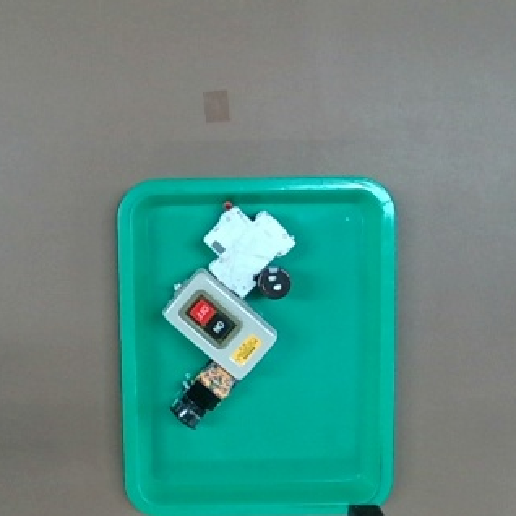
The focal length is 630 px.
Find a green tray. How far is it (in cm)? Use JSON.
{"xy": [299, 443], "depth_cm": 63.8}
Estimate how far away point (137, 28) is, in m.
0.605
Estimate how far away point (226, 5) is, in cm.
60.3
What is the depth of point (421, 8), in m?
0.604
